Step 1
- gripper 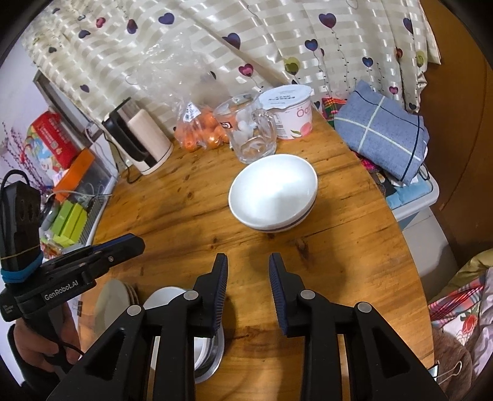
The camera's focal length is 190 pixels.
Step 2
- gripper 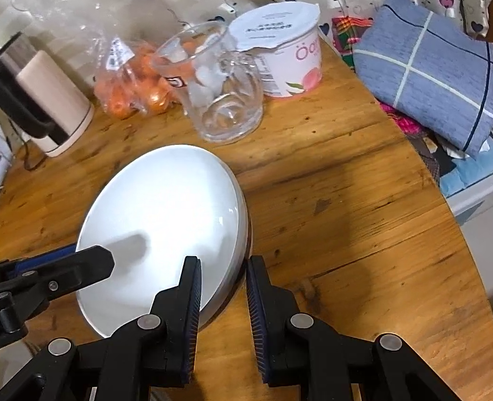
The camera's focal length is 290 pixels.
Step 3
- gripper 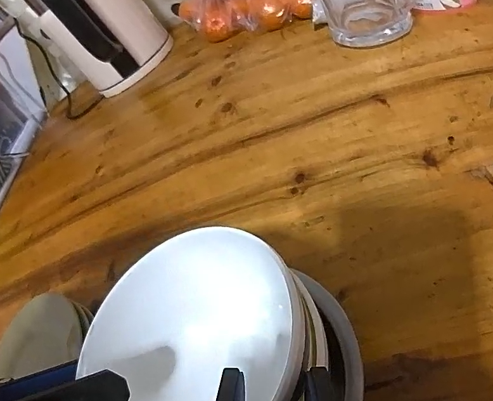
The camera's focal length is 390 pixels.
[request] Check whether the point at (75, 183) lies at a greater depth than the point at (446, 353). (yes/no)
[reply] Yes
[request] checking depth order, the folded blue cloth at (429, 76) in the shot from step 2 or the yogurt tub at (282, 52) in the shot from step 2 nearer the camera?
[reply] I'd say the yogurt tub.
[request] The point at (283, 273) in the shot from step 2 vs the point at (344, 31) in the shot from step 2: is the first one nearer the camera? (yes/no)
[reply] Yes
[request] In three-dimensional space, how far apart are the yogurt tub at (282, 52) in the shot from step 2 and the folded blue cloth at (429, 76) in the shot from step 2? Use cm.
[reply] Roughly 38.0 cm in a straight line.
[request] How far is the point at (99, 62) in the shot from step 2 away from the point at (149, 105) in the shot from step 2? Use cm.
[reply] Around 11.5 cm, point to point.
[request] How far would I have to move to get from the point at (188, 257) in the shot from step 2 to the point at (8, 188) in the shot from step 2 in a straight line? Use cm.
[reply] Just about 66.9 cm.
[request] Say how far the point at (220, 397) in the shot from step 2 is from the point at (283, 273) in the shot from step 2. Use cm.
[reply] My estimate is 11.3 cm.
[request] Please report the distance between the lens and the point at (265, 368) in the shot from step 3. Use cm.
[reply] 14.0 cm, roughly.
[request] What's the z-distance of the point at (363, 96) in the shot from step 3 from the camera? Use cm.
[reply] Looks like 29.5 cm.
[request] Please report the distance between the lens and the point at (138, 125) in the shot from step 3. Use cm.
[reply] 45.3 cm, roughly.
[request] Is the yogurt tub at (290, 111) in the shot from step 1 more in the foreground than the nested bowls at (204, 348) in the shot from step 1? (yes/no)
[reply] No
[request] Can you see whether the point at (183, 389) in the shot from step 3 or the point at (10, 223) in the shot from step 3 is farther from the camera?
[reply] The point at (10, 223) in the shot from step 3 is further.
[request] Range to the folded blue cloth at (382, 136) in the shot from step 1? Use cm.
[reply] I'd say 44.3 cm.
